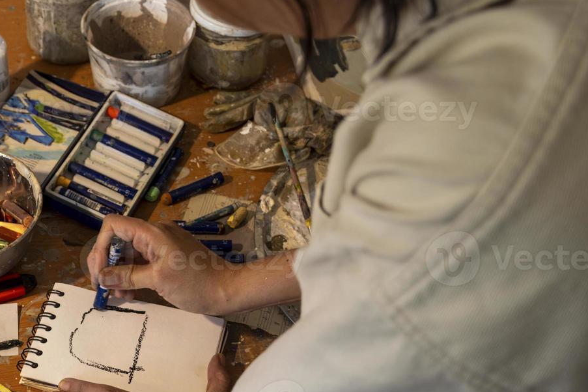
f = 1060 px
Measure the width of the open plastic case located at [90, 147] from the image. (in meters) No need to be exact. Around 0.1m, I'd say.
I want to know how far the open plastic case located at [90, 147] is from the camera. (in meters) No need to be exact. Around 1.3m.
Is the paintbrush located at [292, 169] small enough across to fit a 0.02m opening? Yes
i need the depth for the white sketchbook page located at [119, 344]
(in meters) No need to be exact. I'd say 1.1m.
Give an estimate of the overall length of the white sketchbook page located at [119, 344]. (in meters) No need to be exact. 0.2m, roughly.
